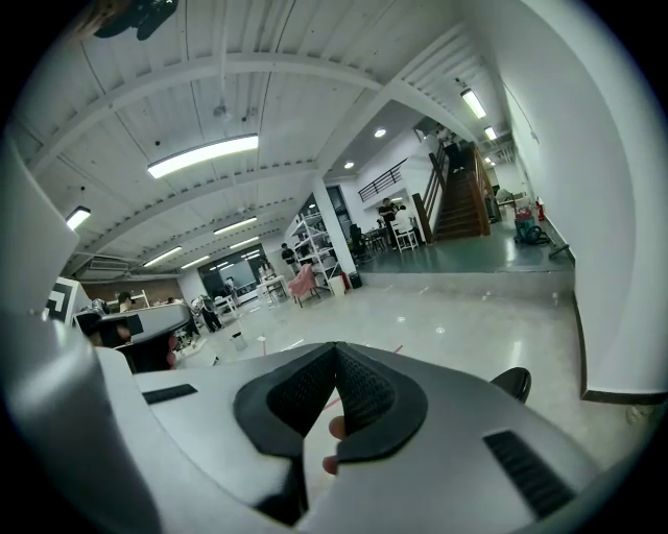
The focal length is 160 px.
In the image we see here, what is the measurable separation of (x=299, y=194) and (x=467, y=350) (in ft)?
15.74

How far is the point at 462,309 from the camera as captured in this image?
1392 mm

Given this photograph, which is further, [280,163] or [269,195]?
[269,195]

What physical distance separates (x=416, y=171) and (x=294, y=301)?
484.6cm

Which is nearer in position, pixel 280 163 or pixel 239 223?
pixel 280 163

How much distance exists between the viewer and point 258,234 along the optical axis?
4575mm

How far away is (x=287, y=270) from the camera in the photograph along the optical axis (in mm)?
4884

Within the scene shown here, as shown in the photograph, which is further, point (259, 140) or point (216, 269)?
point (216, 269)

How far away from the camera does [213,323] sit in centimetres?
387.3

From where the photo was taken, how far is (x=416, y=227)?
3.80 metres

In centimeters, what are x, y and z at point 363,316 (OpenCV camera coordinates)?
(38.5, 72.7, 215.6)

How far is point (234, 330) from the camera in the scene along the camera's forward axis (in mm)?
3457

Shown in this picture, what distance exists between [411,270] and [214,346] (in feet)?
13.89

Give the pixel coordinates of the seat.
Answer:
[513,384]

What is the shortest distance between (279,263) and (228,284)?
6.011ft

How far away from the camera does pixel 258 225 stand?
14.942 feet

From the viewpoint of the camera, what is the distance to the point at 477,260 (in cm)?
168.4

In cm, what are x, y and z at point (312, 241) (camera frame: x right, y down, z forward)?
(-52.6, -52.4, 342.9)
